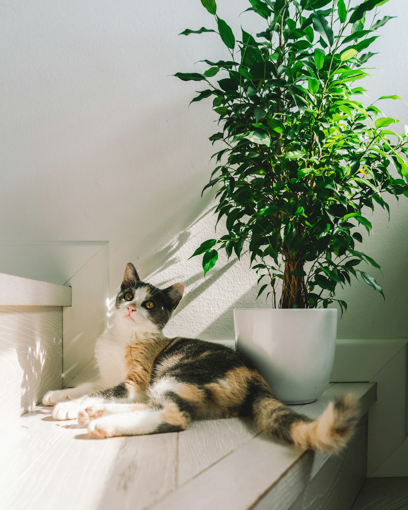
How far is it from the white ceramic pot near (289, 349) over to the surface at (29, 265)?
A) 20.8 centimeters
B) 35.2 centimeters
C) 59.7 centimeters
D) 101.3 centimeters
C) 59.7 centimeters
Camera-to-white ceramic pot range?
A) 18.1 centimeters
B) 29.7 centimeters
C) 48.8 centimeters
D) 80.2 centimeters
D) 80.2 centimeters
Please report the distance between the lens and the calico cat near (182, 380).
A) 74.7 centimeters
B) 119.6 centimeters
A) 74.7 centimeters
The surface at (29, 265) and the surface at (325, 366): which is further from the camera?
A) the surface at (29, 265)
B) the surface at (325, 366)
A) the surface at (29, 265)
